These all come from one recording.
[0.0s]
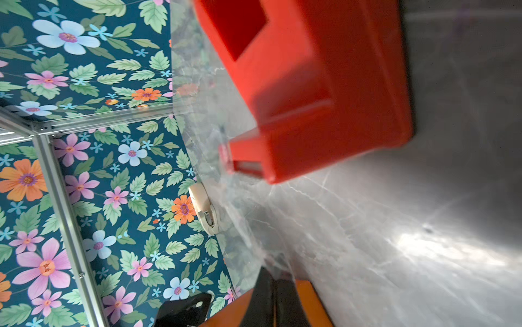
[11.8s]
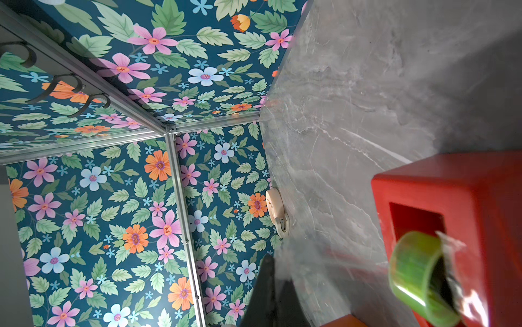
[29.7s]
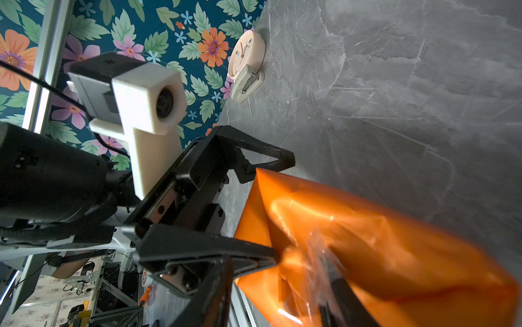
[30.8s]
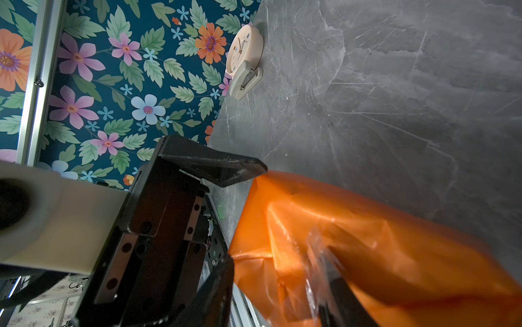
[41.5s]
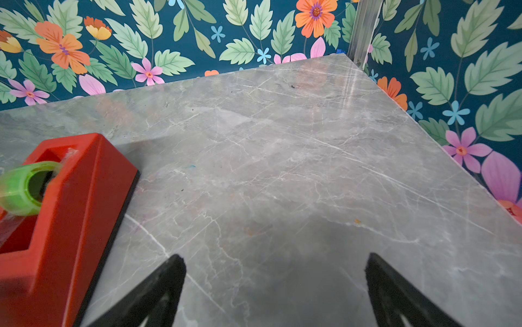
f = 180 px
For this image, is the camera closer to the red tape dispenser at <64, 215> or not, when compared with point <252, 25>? yes
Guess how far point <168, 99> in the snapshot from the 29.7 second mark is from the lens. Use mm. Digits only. 120
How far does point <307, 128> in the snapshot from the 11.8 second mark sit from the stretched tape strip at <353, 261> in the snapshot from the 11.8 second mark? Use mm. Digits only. 229
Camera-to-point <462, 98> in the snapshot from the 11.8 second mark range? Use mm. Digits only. 125
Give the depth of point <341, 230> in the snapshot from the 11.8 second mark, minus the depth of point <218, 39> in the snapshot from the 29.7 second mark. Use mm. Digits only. -295
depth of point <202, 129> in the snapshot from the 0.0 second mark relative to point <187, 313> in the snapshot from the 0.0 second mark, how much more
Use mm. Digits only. 153
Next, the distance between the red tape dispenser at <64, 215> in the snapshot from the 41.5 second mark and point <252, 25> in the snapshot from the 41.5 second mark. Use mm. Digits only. 369
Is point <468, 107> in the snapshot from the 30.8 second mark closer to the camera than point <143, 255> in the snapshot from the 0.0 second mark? yes
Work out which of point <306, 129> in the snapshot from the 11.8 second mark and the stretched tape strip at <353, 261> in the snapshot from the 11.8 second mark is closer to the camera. stretched tape strip at <353, 261> in the snapshot from the 11.8 second mark
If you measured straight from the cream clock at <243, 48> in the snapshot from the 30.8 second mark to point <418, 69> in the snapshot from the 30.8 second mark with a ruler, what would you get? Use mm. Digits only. 368
